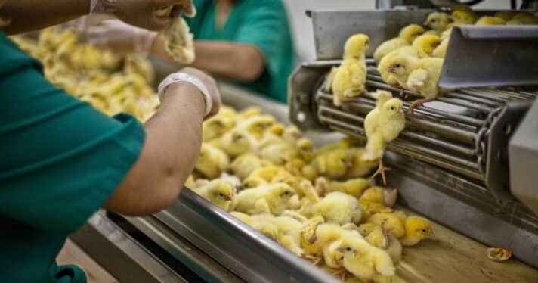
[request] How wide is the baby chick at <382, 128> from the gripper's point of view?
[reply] 5.1 cm
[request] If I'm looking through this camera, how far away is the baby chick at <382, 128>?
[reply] 112.4 cm
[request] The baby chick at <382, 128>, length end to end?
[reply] 11.5 cm
